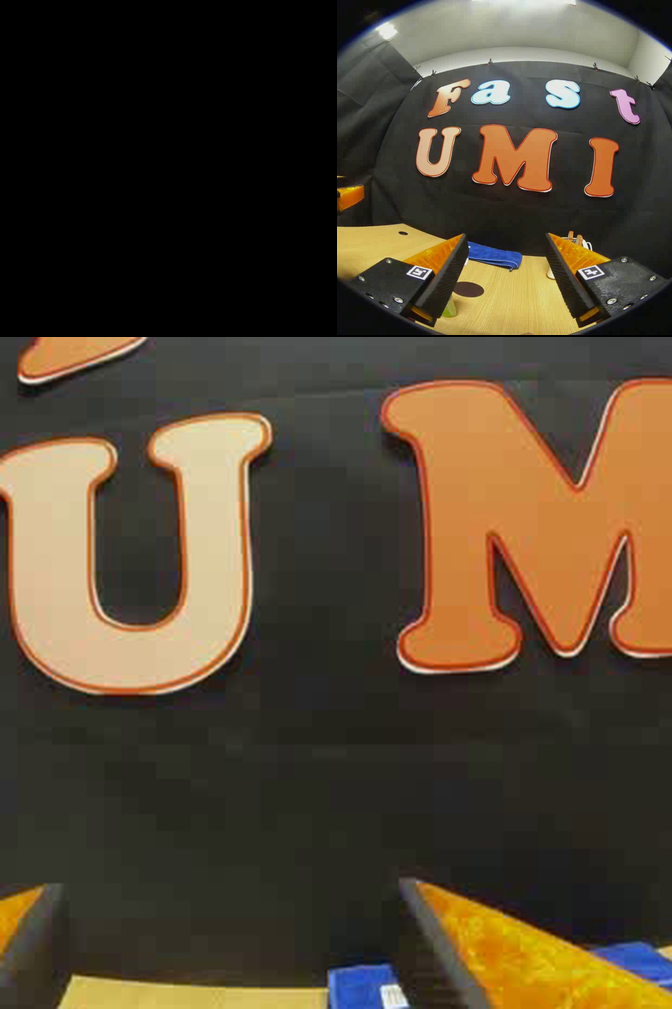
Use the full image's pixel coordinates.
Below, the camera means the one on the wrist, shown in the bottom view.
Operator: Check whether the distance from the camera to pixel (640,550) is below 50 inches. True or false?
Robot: true
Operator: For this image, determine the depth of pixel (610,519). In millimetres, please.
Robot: about 630 millimetres
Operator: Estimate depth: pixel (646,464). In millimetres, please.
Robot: about 625 millimetres
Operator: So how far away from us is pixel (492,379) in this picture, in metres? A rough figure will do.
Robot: about 0.65 metres
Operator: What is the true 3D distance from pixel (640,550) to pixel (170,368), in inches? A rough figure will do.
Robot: about 21 inches
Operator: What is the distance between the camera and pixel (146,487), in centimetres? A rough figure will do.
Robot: about 69 centimetres
